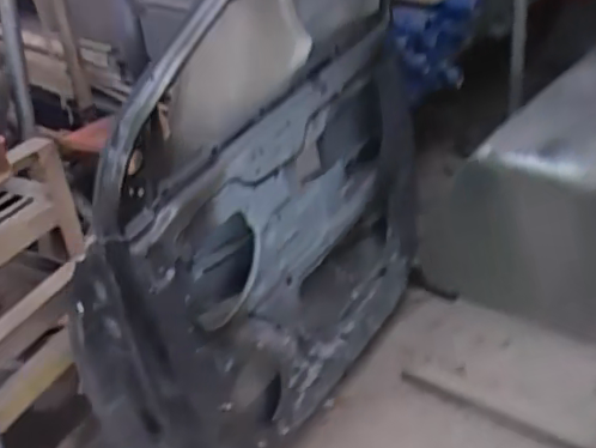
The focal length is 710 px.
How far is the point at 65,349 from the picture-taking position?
142.0 centimetres

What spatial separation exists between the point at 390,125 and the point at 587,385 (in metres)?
0.700

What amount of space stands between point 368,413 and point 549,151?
2.208 ft

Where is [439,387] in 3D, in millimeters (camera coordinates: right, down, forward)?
(302, 347, 1568)

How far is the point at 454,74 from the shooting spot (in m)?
2.084

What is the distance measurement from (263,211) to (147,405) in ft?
1.284

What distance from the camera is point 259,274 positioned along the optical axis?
1.325m

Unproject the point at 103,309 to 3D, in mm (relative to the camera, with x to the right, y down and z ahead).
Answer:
(-310, 135, 1130)

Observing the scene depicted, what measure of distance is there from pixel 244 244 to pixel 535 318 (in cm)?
68.7

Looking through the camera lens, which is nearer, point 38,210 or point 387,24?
point 38,210

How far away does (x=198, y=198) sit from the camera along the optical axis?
1.163m

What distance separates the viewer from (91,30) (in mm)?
1835

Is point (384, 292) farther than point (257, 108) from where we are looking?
Yes

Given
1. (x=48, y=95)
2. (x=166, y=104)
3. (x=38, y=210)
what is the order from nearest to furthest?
(x=38, y=210) → (x=166, y=104) → (x=48, y=95)

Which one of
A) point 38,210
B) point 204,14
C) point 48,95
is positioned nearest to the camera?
point 204,14

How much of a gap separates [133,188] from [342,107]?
1.910 feet

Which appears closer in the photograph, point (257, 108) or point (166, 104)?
point (257, 108)

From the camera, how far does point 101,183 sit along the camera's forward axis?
119.1cm

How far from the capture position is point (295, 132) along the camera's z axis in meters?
1.334

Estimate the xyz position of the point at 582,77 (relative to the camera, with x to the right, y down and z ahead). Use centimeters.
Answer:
(68.0, -35.3, 171.5)

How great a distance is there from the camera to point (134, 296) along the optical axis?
110.7 cm

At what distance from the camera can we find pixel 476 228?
165.0 cm

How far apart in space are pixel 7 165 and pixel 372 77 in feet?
2.613
